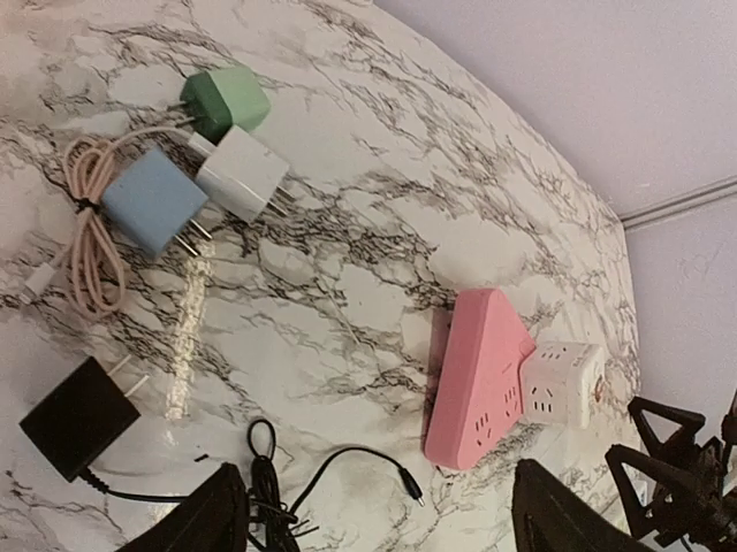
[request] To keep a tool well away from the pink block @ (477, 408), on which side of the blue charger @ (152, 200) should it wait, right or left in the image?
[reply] Left.
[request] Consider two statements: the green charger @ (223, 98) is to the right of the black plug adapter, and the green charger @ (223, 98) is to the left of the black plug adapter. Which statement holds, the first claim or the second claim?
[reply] The first claim.
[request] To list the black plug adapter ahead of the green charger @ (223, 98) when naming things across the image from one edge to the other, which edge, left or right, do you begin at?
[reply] Left.
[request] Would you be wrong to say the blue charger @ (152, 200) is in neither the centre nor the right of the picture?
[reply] No.
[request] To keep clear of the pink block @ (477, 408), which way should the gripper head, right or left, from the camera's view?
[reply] Left.
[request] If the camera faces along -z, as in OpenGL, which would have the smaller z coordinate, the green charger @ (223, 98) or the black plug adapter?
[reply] The green charger.
